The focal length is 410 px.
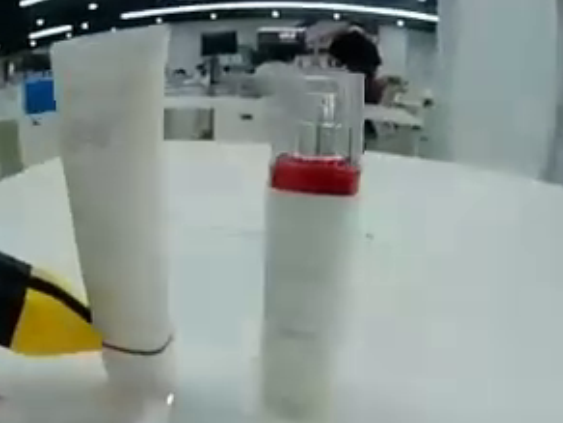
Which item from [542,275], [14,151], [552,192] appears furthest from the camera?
[14,151]

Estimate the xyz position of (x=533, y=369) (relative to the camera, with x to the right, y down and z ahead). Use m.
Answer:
(0.182, 0.103, 0.234)

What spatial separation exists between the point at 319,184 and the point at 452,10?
284.8cm

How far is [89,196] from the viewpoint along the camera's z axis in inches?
6.59

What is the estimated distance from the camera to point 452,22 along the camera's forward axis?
7.842 feet

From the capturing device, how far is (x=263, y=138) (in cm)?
236.2

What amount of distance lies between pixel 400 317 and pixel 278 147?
188 millimetres

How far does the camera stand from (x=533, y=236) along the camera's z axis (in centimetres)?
49.7

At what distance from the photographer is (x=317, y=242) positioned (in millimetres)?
166

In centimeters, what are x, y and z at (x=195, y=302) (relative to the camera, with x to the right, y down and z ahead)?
(-6.6, 6.9, 30.3)

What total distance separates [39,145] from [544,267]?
304.0cm

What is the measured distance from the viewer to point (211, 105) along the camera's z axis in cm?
243.9

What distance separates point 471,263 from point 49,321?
38.7 cm

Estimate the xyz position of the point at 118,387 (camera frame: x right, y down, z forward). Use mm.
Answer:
(-94, 99, 206)

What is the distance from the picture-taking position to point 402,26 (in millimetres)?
4914

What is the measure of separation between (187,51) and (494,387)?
578.4 cm

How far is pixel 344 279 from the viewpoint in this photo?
0.179 m

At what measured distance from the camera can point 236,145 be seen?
37.98 inches

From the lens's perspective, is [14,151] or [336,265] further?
[14,151]

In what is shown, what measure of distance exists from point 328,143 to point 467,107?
8.630 ft

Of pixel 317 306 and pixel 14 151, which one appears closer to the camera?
pixel 317 306

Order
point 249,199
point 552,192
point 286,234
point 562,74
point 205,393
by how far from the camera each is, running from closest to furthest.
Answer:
point 286,234, point 205,393, point 249,199, point 552,192, point 562,74

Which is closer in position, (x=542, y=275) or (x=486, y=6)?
(x=542, y=275)
